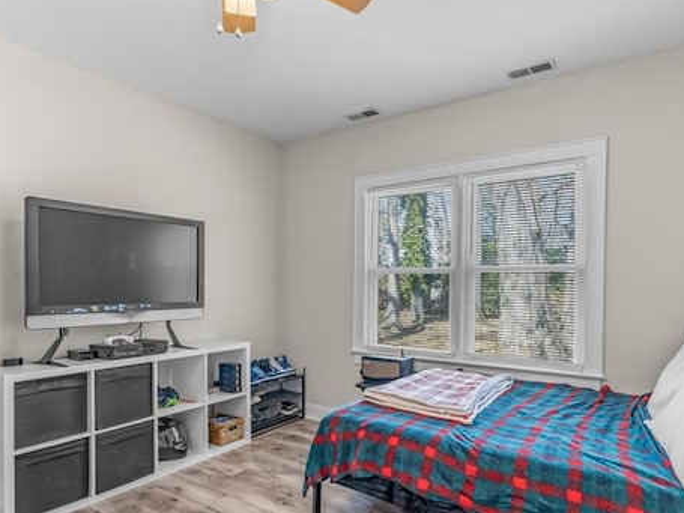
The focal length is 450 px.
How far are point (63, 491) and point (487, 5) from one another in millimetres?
3368

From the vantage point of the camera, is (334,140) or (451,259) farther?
(334,140)

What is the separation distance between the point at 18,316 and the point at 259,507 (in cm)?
178

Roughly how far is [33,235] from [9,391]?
82 cm

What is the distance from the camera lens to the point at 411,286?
143 inches

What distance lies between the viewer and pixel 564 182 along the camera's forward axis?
2.89 m

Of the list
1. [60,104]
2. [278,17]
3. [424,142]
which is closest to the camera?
[278,17]

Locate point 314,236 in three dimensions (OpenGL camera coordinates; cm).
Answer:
(-23, 18, -418)

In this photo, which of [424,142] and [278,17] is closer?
[278,17]

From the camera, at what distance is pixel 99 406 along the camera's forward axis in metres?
2.66

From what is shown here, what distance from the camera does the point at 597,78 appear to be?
275cm

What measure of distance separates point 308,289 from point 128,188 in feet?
5.49

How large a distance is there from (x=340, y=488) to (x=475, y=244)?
1.90 metres

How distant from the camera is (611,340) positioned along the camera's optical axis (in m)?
2.64

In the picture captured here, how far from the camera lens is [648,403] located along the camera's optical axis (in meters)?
2.09

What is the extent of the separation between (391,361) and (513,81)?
213 centimetres

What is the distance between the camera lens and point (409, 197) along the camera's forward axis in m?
3.67

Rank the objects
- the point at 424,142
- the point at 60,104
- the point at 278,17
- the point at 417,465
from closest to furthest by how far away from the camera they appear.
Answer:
the point at 417,465 < the point at 278,17 < the point at 60,104 < the point at 424,142

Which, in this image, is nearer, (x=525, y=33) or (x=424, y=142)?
(x=525, y=33)

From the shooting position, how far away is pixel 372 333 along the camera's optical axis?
3807mm

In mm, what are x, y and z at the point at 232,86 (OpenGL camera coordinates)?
(-758, 1193, -3273)

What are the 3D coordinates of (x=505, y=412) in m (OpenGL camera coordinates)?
(0.83, -0.79, -2.17)

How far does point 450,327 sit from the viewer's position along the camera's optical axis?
3.34 m
